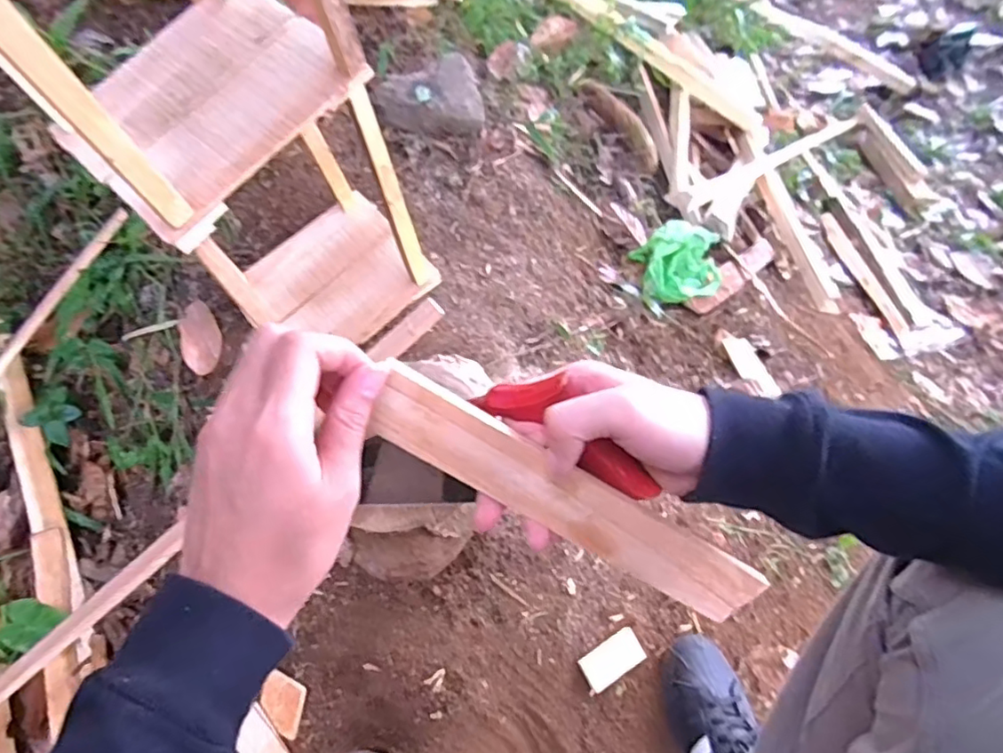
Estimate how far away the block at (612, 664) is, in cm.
68.9
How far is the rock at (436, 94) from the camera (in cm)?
98.2
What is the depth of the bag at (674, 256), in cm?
107.9
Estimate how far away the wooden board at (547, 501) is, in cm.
32.6
